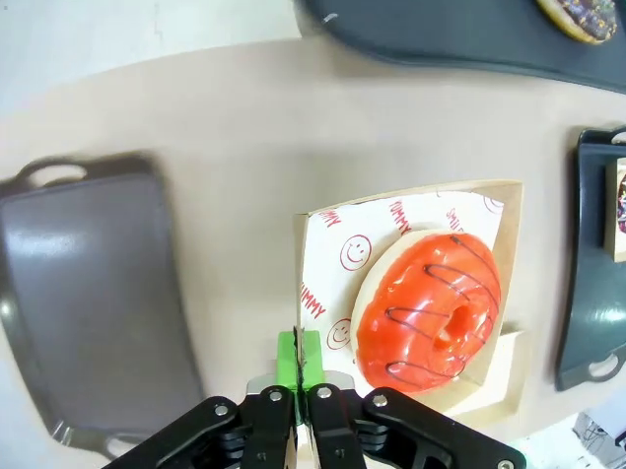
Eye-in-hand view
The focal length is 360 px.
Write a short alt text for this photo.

Gripper at a boxed glazed donut

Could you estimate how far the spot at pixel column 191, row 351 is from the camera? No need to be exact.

about 38 centimetres

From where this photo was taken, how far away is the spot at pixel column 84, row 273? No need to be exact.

about 35 centimetres

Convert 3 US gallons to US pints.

24 pints

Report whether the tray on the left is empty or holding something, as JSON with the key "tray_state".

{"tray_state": "empty"}

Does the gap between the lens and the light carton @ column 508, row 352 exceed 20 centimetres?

yes

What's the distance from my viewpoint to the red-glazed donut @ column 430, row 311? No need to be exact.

about 15 centimetres

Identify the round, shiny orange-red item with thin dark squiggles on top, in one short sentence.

It is a glazed donut with a dark drizzle.

